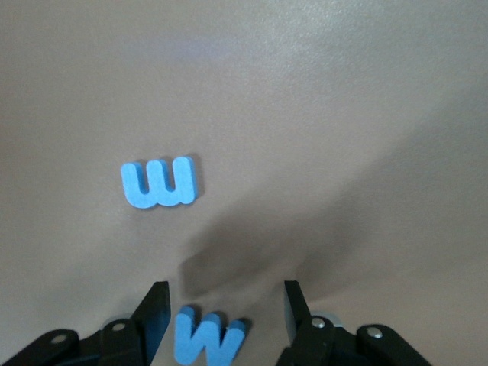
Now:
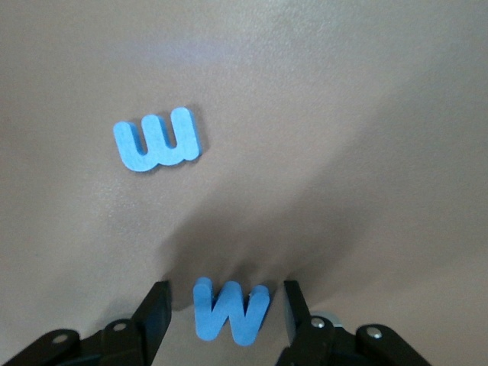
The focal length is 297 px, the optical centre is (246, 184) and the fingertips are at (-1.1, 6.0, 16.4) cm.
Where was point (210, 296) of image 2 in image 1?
[190, 326]
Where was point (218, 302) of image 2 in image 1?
[196, 332]
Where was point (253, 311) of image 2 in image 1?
[228, 344]
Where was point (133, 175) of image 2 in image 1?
[134, 209]
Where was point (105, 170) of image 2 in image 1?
[110, 201]
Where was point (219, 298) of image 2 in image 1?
[198, 329]
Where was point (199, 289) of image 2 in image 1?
[181, 318]
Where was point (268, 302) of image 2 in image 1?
[243, 336]
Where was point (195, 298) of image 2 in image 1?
[177, 326]
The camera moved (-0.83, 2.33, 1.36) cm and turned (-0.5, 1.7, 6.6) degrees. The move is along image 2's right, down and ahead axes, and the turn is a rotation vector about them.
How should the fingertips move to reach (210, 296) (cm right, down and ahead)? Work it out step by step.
Same point in image 1: (190, 326)
Lens distortion: small
Without the rotation = (190, 326) rotated by (0.5, -1.7, -6.6) degrees = (198, 330)
Disparity in y = 330 - 296 = 34 px
Pixels from centre = 330 - 184 = 146 px
Depth = (focal length * move down - pixels from centre * move ahead) / disparity = (297 * 2.33 - 146 * 1.36) / 34 = (692.01 - 198.56) / 34 = 493.45 / 34 = 14.5 cm
Right of the camera = (x - centre x) * depth / focal length = (210 - 246) * 14.5 / 297 = -1.8 cm
Down from the camera = (y - centre y) * depth / focal length = (296 - 184) * 14.5 / 297 = 5.5 cm
From the fingertips = (right, down, depth) - fingertips = (-1.8, 5.5, 14.5) - (-1.1, 6.0, 16.4) = (-0.7, -0.5, -1.9) cm
Between the fingers? yes
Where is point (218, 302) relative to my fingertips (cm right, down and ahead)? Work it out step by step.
Same point in image 1: (196, 332)
Lens distortion: small
Without the rotation = (196, 332) rotated by (0.5, -1.7, -6.6) degrees = (204, 335)
Disparity in y = 335 - 302 = 33 px
Pixels from centre = 335 - 184 = 151 px
Depth = (focal length * move down - pixels from centre * move ahead) / disparity = (297 * 2.33 - 151 * 1.36) / 33 = (692.01 - 205.36) / 33 = 486.65 / 33 = 14.7 cm
Right of the camera = (x - centre x) * depth / focal length = (218 - 246) * 14.7 / 297 = -1.4 cm
Down from the camera = (y - centre y) * depth / focal length = (302 - 184) * 14.7 / 297 = 5.8 cm
From the fingertips = (right, down, depth) - fingertips = (-1.4, 5.8, 14.7) - (-1.1, 6.0, 16.4) = (-0.3, -0.2, -1.7) cm
Between the fingers? yes
